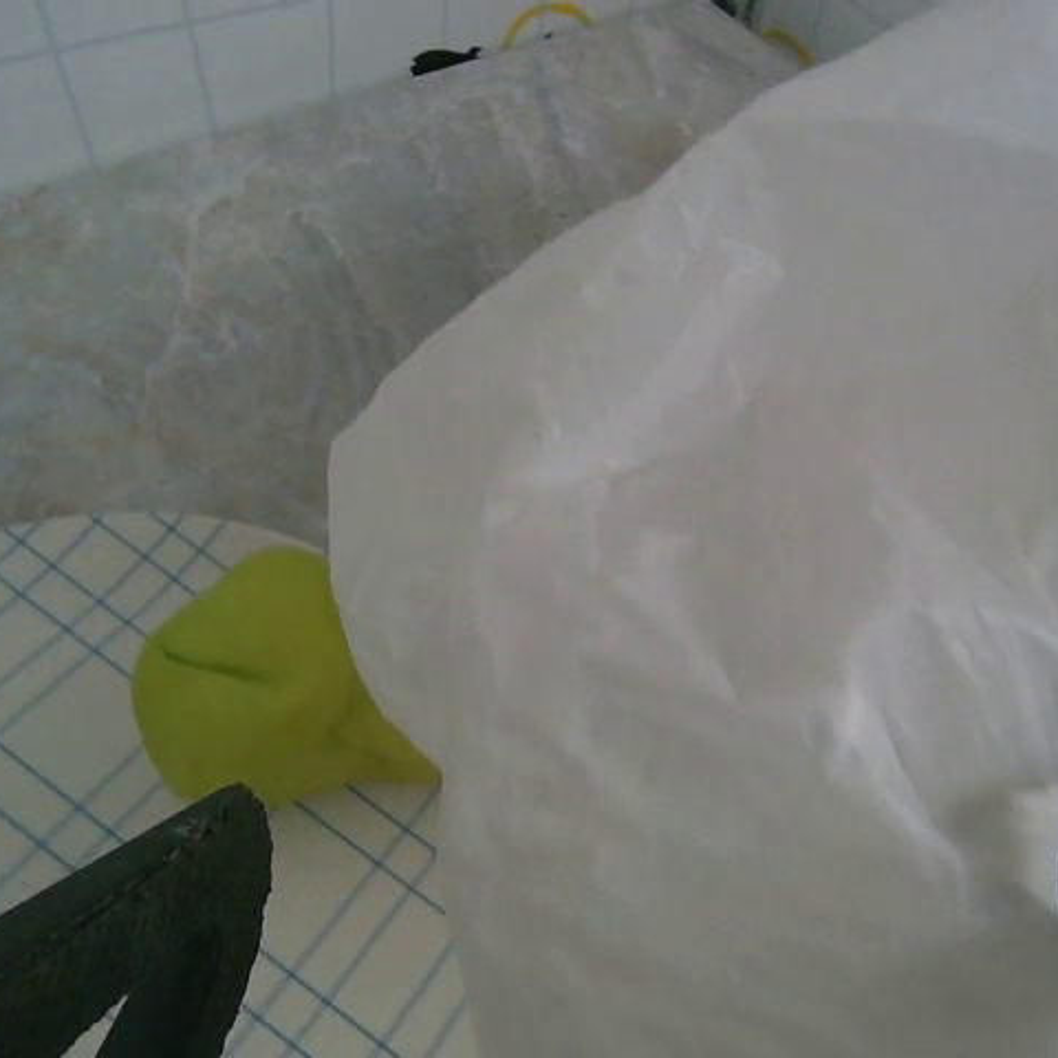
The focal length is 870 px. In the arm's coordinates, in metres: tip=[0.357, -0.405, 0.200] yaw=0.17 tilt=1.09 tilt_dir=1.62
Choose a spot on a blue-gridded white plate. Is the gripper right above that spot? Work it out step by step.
Blue-gridded white plate: at (56, 600)
Going straight down, the gripper lands at: (523, 1004)
Error right in the image ≈ -0.162 m
Error up in the image ≈ 0.113 m
Image right, in the arm's axes = (cos(yaw), sin(yaw)) = (cos(0.17), sin(0.17)) = (0.986, 0.169)
Image up, in the arm's axes = (-sin(yaw), cos(yaw)) = (-0.169, 0.986)
Move = error right * image right + error up * image up = -0.162 * (0.986, 0.169) + 0.113 * (-0.169, 0.986) = (-0.179, 0.084) m
Target = tip + move = (0.357, -0.405) + (-0.179, 0.084) = (0.178, -0.321) m
Length of the move = sqrt((-0.179)^2 + 0.084^2) = 0.198 m
Lined up (within 0.02 m)? 0.198 >= 0.02, so no
